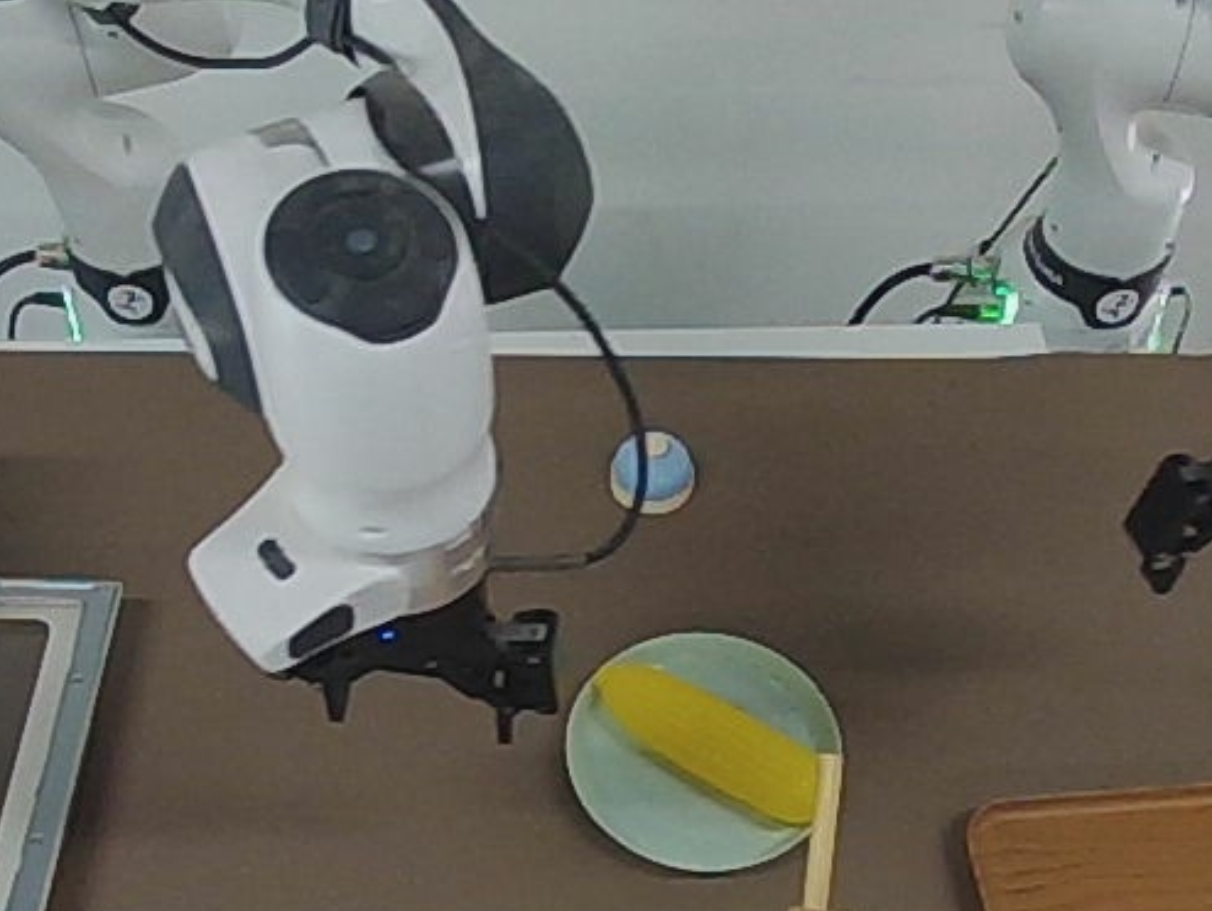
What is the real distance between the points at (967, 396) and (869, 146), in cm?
73.3
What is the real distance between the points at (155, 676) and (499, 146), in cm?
57.0
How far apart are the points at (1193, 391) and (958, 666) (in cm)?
35.3
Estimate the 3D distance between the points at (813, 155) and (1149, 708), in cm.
103.0
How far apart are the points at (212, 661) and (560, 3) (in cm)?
96.2
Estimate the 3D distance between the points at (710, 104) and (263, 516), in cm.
131.0
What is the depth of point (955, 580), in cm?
111.5
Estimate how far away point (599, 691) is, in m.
1.032
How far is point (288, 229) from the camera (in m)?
0.521
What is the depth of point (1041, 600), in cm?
110.6
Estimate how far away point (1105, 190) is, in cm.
122.0
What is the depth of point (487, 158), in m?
0.603
